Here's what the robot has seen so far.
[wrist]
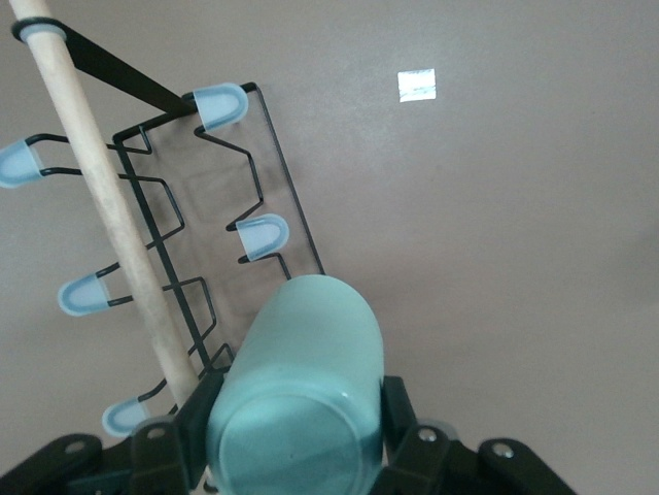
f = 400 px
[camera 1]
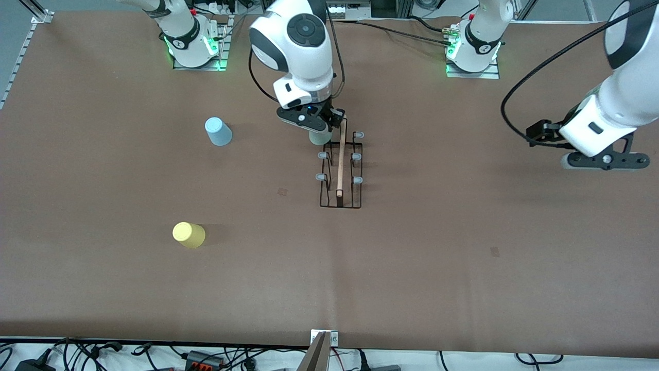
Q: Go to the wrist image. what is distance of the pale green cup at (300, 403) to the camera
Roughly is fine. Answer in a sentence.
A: It's roughly 12 cm from the lens.
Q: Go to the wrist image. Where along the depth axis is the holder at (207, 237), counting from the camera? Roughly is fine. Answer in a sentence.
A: That's 35 cm.
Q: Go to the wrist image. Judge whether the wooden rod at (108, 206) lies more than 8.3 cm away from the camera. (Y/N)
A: Y.
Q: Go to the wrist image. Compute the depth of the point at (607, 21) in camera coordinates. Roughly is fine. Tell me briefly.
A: Looks like 32 cm.
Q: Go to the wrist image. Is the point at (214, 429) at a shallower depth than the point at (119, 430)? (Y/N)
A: Y.
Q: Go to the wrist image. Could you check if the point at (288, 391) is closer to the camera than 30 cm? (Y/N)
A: Y.
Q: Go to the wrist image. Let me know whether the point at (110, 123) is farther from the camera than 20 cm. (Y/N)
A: Y.
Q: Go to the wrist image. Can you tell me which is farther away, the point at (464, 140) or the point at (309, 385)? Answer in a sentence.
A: The point at (464, 140) is farther.
